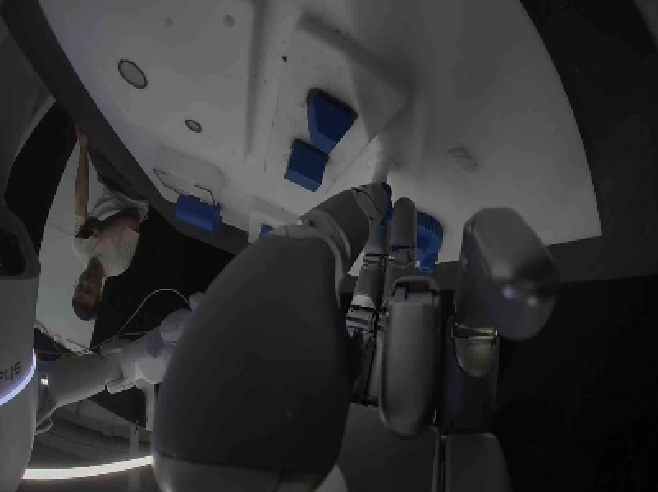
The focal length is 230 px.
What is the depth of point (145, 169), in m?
0.241
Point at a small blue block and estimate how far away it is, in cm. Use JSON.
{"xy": [330, 118], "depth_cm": 9.1}
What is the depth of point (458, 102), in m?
0.079
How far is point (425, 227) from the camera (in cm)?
16.6
